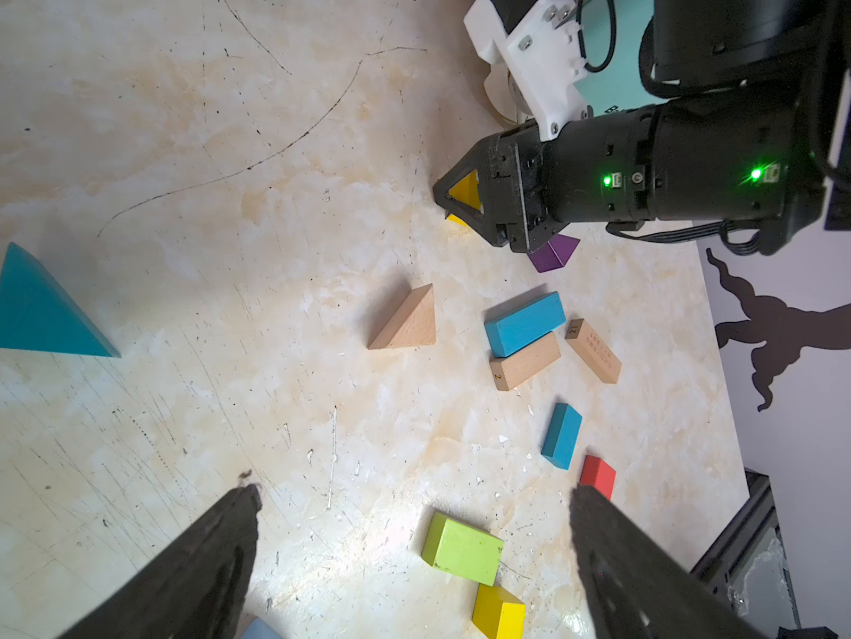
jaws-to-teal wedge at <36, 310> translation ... 15cm left / 2cm up / 7cm forward
